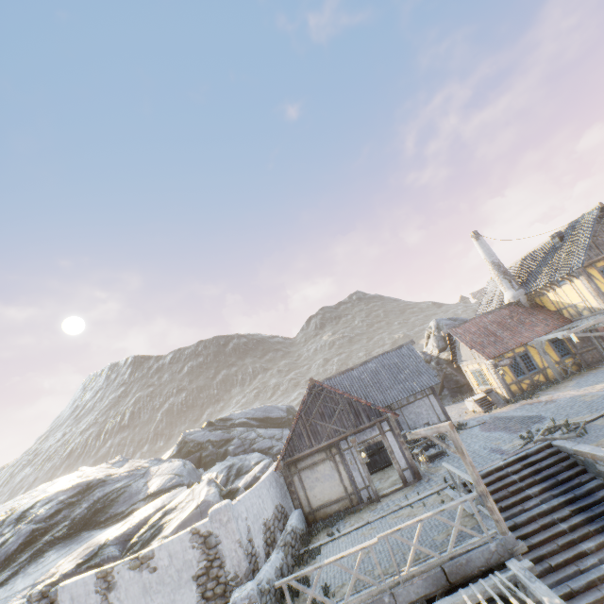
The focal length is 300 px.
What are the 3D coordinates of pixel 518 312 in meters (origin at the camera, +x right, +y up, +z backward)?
(16.11, -0.81, -22.47)

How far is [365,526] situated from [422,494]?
2.67m

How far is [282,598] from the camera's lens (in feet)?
30.7

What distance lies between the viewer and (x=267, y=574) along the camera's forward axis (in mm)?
9453

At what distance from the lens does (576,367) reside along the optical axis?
19797 mm

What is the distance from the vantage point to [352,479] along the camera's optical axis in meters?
13.9

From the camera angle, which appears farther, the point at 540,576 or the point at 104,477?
the point at 104,477

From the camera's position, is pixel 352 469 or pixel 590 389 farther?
pixel 590 389

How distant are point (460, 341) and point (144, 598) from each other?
70.4ft

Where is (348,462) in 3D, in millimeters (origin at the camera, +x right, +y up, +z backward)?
(2192, -7551, -14172)

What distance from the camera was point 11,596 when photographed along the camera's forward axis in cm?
1241

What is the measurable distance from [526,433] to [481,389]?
9.18 m

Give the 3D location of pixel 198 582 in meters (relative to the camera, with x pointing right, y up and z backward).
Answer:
(-3.16, -8.59, -9.23)

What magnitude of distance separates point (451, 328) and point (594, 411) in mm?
10476

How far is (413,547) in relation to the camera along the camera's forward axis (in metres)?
8.07

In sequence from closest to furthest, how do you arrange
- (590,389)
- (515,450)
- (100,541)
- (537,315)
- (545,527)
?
(545,527) → (515,450) → (100,541) → (590,389) → (537,315)

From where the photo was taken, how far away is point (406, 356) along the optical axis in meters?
21.4

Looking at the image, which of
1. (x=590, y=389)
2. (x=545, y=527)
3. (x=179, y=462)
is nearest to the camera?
(x=545, y=527)

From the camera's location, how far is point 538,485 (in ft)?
35.8

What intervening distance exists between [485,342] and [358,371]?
9121 millimetres

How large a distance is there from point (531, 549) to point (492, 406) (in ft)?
39.1

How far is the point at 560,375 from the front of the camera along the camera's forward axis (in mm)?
19438

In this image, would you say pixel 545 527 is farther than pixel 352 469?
No
